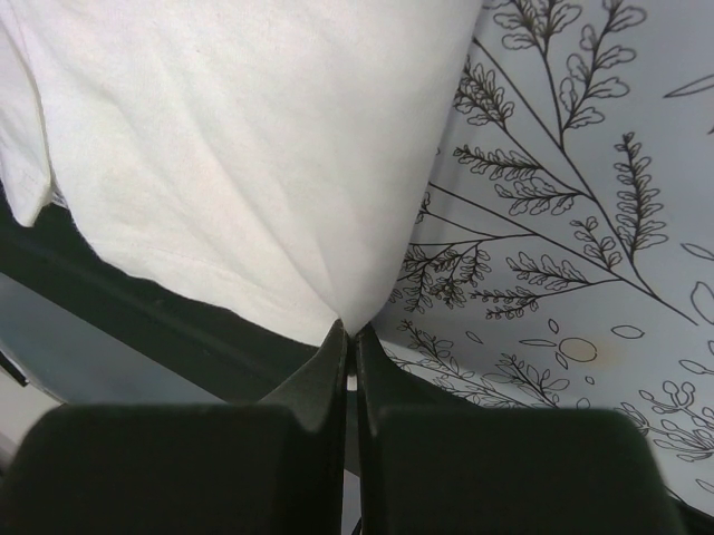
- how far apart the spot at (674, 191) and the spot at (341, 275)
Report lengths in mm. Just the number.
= 81
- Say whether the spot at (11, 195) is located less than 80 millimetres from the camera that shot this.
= nope
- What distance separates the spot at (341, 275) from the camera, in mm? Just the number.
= 129
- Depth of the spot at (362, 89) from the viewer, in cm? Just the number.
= 9.1
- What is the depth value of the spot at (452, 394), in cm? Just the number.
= 15.3
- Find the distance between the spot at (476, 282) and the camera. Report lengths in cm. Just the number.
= 11.4
